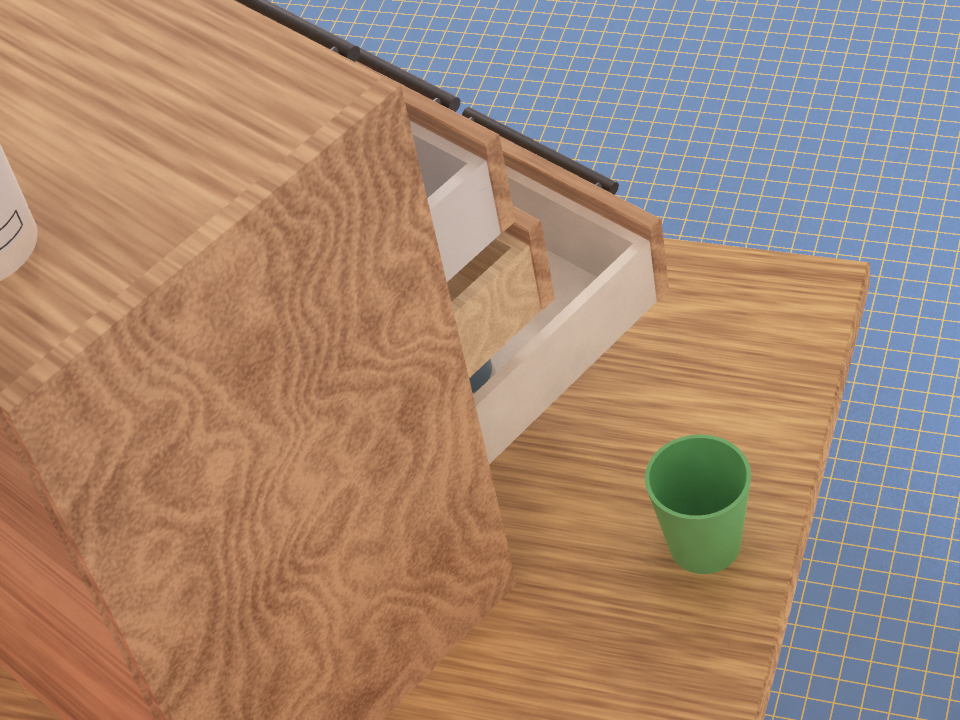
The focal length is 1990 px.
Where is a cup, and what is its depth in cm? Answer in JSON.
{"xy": [700, 490], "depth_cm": 138.9}
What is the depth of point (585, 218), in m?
1.39
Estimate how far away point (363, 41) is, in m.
2.95
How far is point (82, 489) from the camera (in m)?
1.00
